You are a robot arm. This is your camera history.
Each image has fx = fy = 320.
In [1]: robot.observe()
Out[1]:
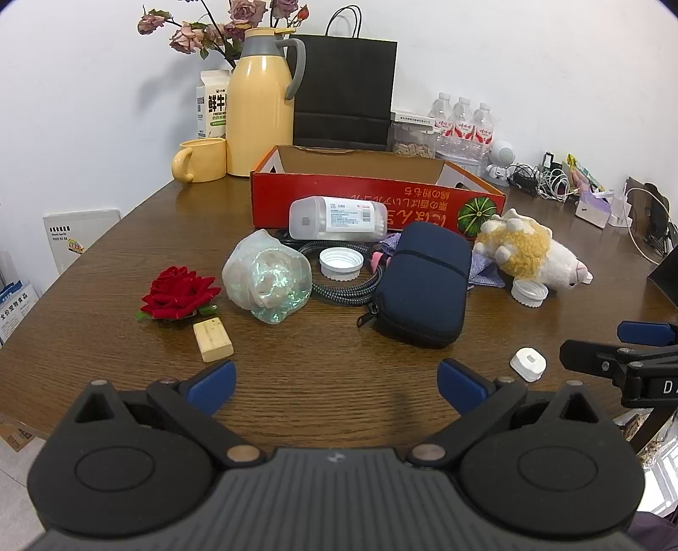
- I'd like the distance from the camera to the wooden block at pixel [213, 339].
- 19.8 cm
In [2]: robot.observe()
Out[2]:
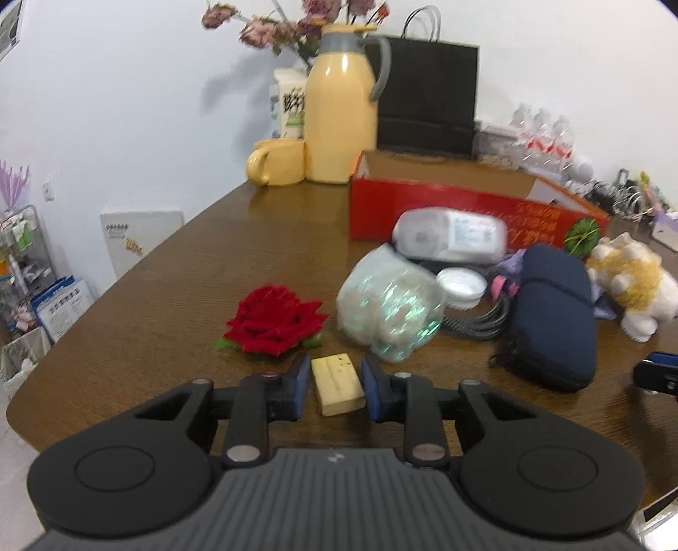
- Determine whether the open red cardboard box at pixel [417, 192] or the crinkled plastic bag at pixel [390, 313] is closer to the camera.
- the crinkled plastic bag
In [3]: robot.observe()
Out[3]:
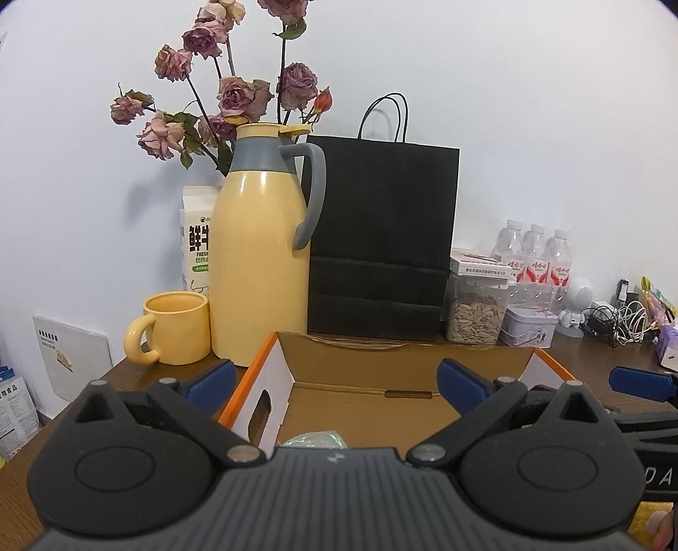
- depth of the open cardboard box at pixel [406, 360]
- 34.7 cm
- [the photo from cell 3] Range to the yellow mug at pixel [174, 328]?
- 36.1 cm
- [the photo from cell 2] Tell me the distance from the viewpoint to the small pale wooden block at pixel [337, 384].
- 15.4 cm
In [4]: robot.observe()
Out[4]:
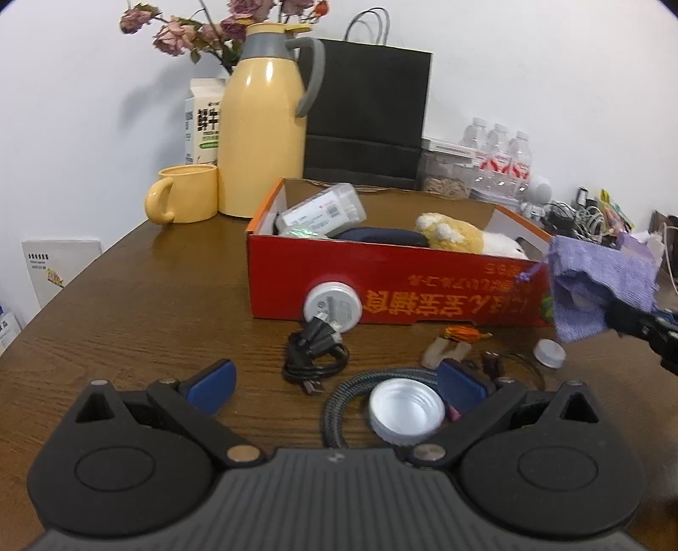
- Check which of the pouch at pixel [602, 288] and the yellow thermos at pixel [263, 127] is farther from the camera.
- the yellow thermos
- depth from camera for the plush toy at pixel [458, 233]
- 28.8 cm
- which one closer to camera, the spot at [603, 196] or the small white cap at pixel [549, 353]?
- the small white cap at pixel [549, 353]
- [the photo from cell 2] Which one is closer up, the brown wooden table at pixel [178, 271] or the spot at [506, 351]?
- the spot at [506, 351]
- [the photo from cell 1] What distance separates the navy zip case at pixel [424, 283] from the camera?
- 23.8 cm
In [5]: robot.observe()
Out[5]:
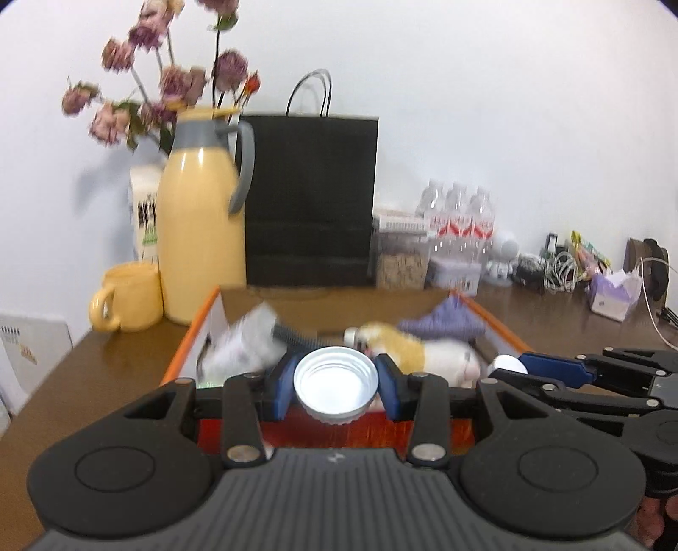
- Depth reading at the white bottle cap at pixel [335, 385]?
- 13.2 cm
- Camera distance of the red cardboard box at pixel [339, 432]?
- 20.2 cm
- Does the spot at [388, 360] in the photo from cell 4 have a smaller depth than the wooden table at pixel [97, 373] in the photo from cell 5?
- yes
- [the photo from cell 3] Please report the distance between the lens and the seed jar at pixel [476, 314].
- 49.6 cm
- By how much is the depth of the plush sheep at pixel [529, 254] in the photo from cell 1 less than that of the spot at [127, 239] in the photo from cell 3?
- 37.1 cm
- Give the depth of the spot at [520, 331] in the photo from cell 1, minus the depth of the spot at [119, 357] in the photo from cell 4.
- 6.2 cm
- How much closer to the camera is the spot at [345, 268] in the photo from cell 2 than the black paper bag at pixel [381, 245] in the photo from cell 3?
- 20.9 cm
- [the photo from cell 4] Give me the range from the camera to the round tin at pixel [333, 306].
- 22.3 cm
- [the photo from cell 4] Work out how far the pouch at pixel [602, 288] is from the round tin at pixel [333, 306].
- 19.1 cm
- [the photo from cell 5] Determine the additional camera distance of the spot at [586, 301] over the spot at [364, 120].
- 12.2 cm
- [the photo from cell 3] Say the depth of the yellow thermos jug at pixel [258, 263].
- 36.4 cm
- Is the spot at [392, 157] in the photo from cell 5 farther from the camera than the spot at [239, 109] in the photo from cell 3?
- yes
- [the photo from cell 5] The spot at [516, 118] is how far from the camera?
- 63.6 cm
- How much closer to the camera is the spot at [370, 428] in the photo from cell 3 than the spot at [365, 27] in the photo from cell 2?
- 12.6 cm
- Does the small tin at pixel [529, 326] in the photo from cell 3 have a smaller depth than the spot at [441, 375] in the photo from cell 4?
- no
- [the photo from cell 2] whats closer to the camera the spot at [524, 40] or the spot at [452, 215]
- the spot at [452, 215]
